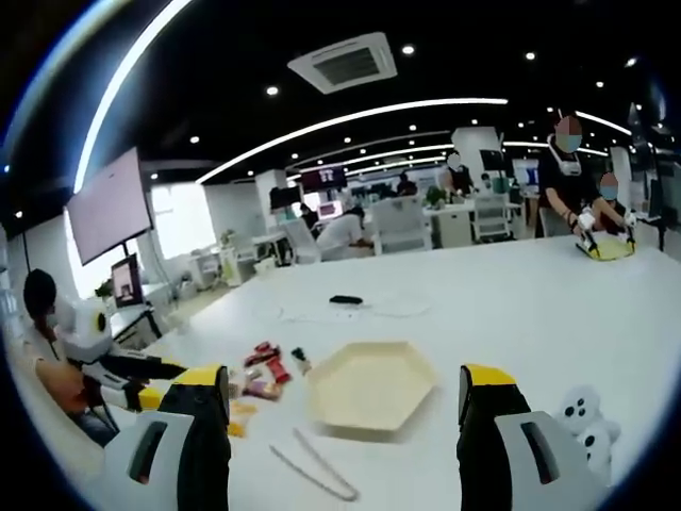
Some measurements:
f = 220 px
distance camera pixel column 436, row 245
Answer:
109.2 in
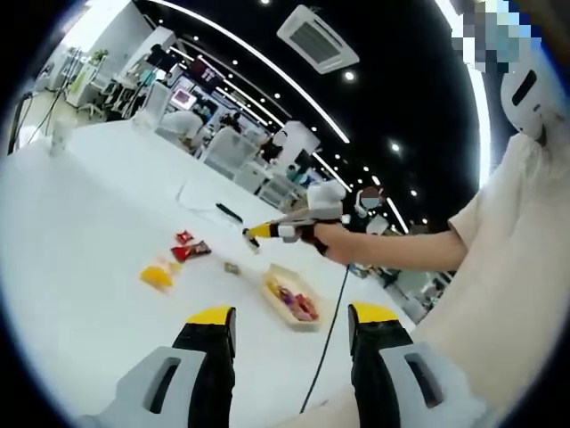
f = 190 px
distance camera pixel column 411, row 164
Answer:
135.4 in
